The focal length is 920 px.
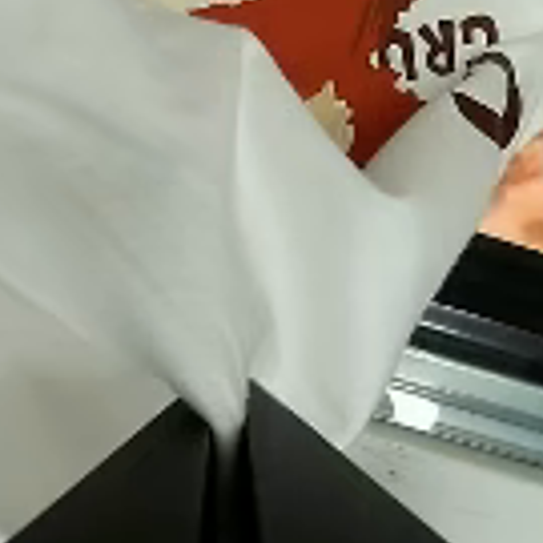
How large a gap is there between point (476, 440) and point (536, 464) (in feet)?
0.10

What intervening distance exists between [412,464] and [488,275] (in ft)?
0.33

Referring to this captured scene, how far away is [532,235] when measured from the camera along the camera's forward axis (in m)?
0.39

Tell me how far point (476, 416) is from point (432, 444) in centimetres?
2.4

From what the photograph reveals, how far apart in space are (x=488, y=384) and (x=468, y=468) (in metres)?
0.04

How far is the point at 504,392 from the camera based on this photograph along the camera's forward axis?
42.6cm

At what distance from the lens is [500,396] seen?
42.7 cm

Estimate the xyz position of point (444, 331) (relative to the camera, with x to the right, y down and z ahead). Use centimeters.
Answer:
(7.6, 2.7, 41.2)

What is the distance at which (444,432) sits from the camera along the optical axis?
43.2 cm

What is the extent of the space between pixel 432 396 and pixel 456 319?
0.131 ft

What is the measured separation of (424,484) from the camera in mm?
440

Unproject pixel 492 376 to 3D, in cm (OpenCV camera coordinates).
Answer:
(10.0, 4.8, 42.3)

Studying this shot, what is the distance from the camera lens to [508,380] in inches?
16.67

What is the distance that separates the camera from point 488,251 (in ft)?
1.30

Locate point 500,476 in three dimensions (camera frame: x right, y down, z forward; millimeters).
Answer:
(108, 97, 439)

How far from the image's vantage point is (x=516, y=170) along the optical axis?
37.8 cm

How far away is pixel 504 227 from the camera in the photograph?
38.8 cm
